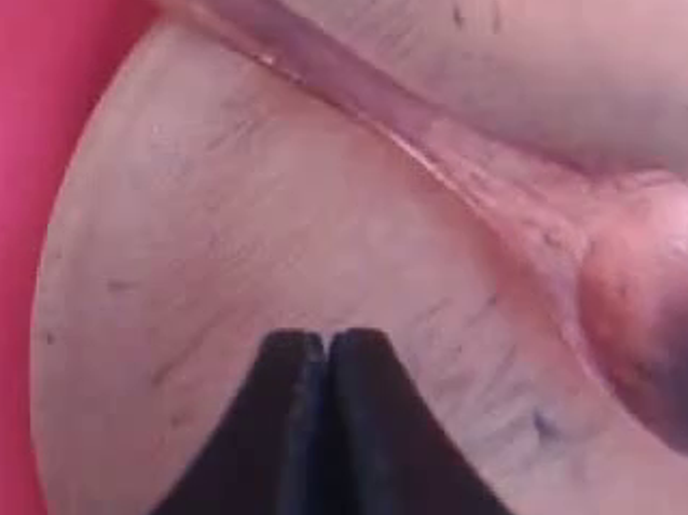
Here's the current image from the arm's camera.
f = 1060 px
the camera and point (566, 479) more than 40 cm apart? nope
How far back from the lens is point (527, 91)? around 17.3 cm
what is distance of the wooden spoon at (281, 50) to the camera around 16.2 cm
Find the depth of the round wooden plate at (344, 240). around 16.9 cm
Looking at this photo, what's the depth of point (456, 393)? around 17.3 cm
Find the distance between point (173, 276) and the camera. around 16.4 cm
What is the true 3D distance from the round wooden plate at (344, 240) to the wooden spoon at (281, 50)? around 3.2 cm
